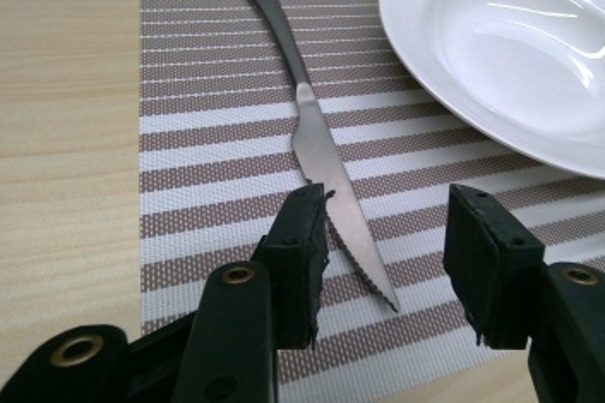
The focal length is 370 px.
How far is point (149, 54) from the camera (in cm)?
20.8
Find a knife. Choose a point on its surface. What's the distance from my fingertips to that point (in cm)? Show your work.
Where the fingertips would meet: at (388, 222), depth ≈ 11.4 cm
Knife: at (331, 167), depth ≈ 18.5 cm
Forward = object depth - fingertip depth = 18.5 - 11.4 = 7.1 cm
Right of the fingertips ≈ -2.2 cm
Down from the fingertips ≈ -2.2 cm
Distance = sqrt(forward^2 + right^2 + down^2) = sqrt(7.1^2 + (-2.2)^2 + (-2.2)^2) = 7.8 cm
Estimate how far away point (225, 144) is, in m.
0.184
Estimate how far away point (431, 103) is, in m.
0.224
